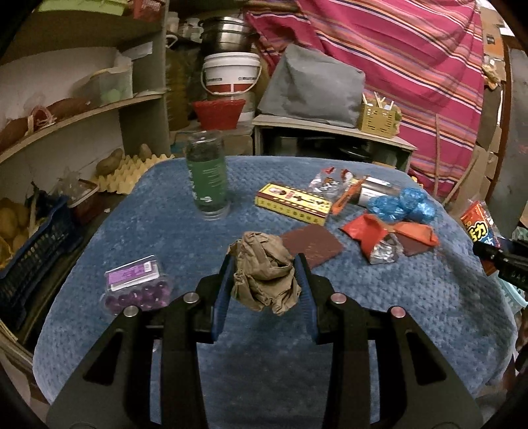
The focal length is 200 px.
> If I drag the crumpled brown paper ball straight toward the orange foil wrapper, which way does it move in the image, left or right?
right
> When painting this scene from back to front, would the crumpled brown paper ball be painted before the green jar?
no
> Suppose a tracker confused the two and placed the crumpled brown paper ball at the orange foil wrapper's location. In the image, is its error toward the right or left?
right
